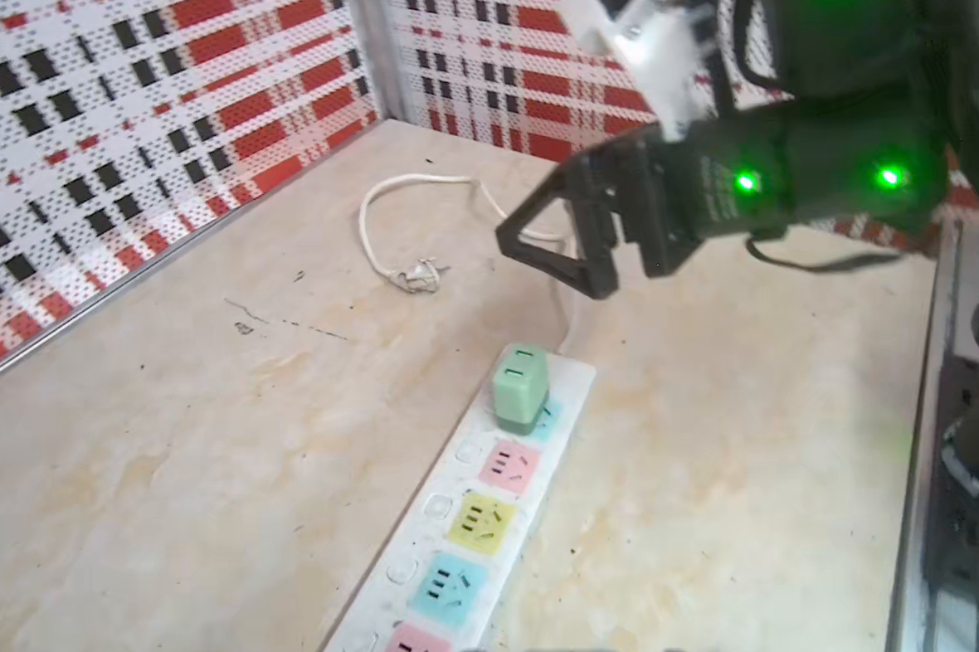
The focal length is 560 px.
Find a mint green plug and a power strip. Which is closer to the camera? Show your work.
Mint green plug: at (520, 383), depth ≈ 36.2 cm
Power strip: at (431, 587), depth ≈ 32.4 cm
Depths: 32.4 < 36.2
Closer: power strip
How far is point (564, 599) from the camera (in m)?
0.349
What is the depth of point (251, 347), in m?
0.501
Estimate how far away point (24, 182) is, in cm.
51.6
